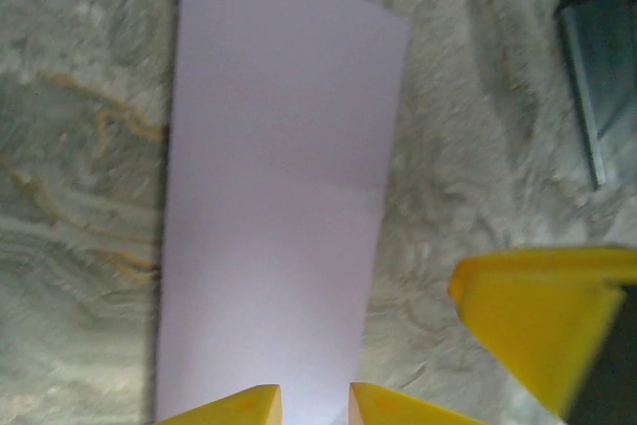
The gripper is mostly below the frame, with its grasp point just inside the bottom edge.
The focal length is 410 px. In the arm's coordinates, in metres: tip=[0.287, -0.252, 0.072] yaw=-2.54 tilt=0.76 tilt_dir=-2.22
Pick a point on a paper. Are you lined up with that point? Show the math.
Paper: pixel (287, 84)
Where the gripper would land if it went straight down: (198, 330)
Error right in the image ≈ 0.036 m
Error up in the image ≈ 0.079 m
Image right, in the arm's axes = (cos(yaw), sin(yaw)) = (cos(-2.54), sin(-2.54)) = (-0.824, -0.566)
Image up, in the arm's axes = (-sin(yaw), cos(yaw)) = (0.566, -0.824)
Move = error right × image right + error up × image up = 0.036 × (-0.824, -0.566) + 0.079 × (0.566, -0.824) = (0.015, -0.085) m
New position = tip + move = (0.287, -0.252) + (0.015, -0.085) = (0.302, -0.337) m
Length of the move = √(0.015² + (-0.085)²) = 0.086 m
Lined up (within 0.02 m)? 0.086 ≥ 0.02, so no
